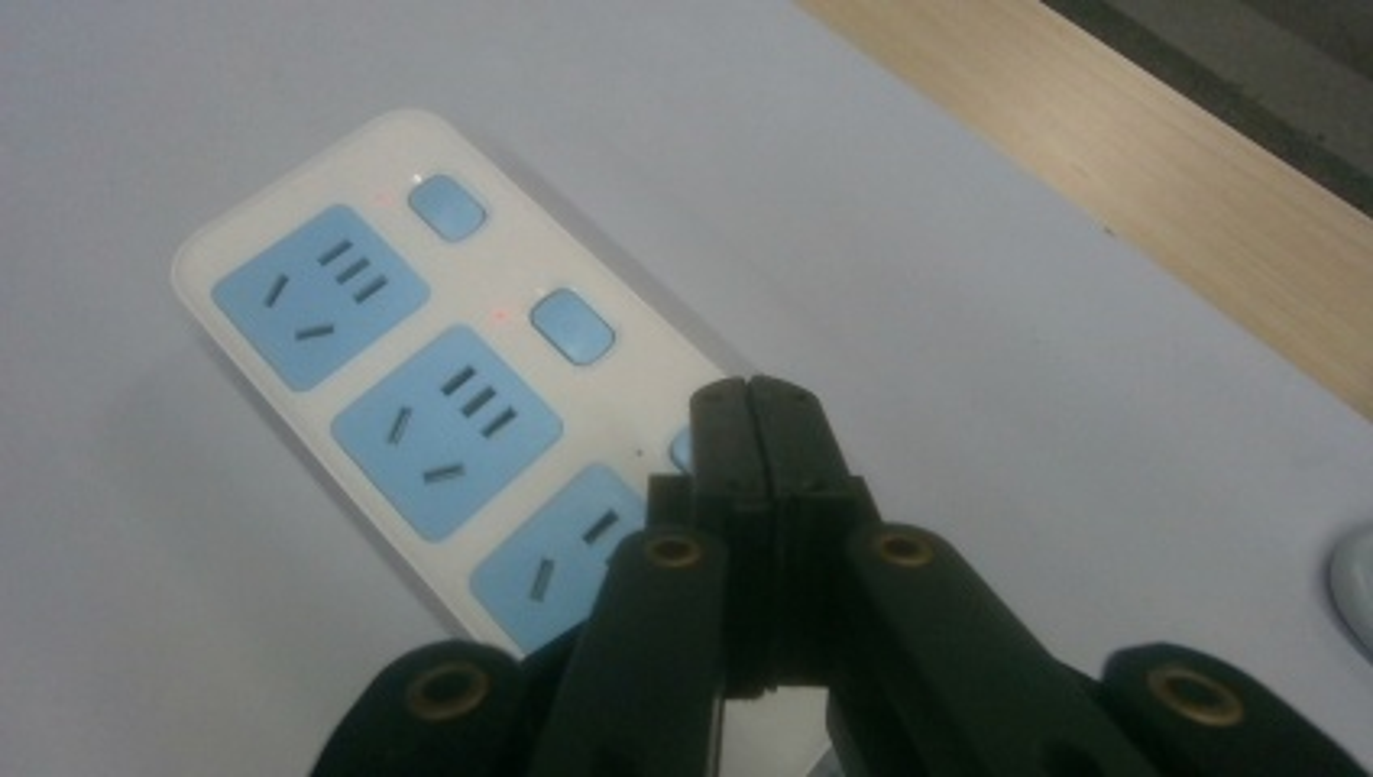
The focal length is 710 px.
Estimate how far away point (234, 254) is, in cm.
15.2
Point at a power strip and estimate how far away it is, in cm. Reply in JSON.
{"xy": [403, 380], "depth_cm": 14.3}
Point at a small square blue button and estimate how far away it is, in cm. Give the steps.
Pixel: (574, 328)
Edge pixels: (544, 297), (601, 355)
Span in the image = √((601 − 544)² + (355 − 297)²) = 81 px
Real span ≈ 1.8 cm
Depth = focal length × real span ÷ span in the image = 710 × 1.8 ÷ 81 = 15.8 cm
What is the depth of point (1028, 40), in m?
0.26
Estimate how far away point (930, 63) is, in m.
0.25
